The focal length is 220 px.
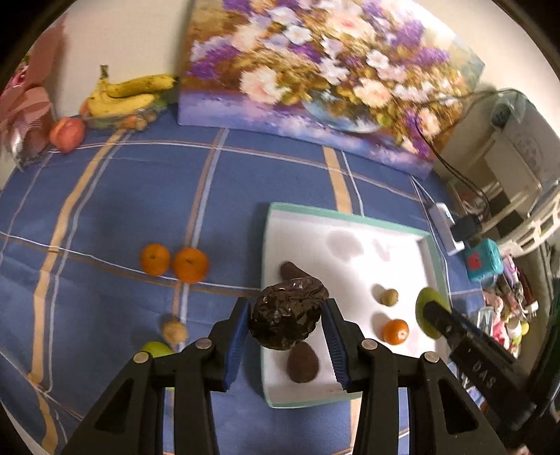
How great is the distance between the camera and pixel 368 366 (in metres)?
0.064

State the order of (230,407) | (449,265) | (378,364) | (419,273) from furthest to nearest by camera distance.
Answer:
(449,265)
(419,273)
(230,407)
(378,364)

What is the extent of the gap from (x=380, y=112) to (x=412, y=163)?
0.162 meters

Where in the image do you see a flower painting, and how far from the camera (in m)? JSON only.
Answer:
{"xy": [315, 77], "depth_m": 0.283}

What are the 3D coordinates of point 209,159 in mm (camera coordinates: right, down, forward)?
(-115, -135, 302)

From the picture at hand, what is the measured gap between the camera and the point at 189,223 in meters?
0.250

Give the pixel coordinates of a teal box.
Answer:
(485,261)

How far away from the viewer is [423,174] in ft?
1.442

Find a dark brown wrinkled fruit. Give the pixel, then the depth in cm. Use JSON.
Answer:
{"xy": [287, 317], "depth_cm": 10.6}

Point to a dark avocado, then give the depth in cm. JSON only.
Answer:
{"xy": [303, 362], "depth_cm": 18.5}

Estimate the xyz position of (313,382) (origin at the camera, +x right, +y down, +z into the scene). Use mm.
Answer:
(33, 151, 201)

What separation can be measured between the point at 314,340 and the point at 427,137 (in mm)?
475

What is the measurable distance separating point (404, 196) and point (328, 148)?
0.619 feet

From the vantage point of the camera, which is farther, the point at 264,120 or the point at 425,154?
the point at 425,154

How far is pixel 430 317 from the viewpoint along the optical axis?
133 mm

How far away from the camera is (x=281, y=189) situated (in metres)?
0.307

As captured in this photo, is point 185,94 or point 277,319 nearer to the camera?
point 277,319

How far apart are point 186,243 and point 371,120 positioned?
1.291 feet

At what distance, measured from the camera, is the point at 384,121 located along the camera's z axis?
34.4 centimetres

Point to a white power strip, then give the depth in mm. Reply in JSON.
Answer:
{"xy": [448, 228], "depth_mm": 357}

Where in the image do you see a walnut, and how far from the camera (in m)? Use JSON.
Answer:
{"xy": [174, 333], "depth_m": 0.177}

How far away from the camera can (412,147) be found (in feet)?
1.261

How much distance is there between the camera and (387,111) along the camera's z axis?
32.6 centimetres
